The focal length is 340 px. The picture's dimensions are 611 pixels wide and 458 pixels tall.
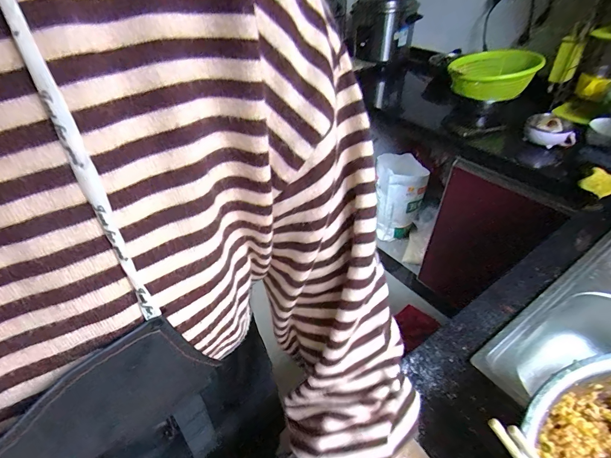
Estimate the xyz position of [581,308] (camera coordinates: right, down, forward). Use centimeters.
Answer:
(51.9, 15.5, 67.6)

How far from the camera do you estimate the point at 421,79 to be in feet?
4.553

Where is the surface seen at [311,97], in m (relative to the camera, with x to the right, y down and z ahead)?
(0.002, -0.068, 0.184)

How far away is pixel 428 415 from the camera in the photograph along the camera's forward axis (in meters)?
0.460

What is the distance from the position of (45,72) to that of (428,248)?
138.2 centimetres

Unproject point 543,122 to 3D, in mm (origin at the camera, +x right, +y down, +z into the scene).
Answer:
(641, -284, 1000)

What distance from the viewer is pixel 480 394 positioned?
47.5cm

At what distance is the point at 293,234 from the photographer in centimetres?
23.5

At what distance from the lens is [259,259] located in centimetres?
24.4

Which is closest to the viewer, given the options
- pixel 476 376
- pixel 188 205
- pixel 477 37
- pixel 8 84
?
pixel 8 84

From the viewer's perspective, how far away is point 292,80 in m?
0.179

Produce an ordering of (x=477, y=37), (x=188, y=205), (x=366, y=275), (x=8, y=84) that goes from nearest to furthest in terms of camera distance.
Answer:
(x=8, y=84), (x=188, y=205), (x=366, y=275), (x=477, y=37)

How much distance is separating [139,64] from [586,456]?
550 millimetres

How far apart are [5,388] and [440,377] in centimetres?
51.5

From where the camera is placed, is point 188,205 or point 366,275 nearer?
point 188,205

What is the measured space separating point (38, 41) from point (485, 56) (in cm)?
141.1

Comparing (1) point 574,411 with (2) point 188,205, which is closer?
(2) point 188,205

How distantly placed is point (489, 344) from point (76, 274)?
1.867 ft

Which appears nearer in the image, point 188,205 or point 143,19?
point 143,19

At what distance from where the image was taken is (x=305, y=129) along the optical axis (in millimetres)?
186

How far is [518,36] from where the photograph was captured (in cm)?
116.1

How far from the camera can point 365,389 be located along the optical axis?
0.965 ft

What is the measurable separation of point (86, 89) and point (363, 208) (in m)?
0.171
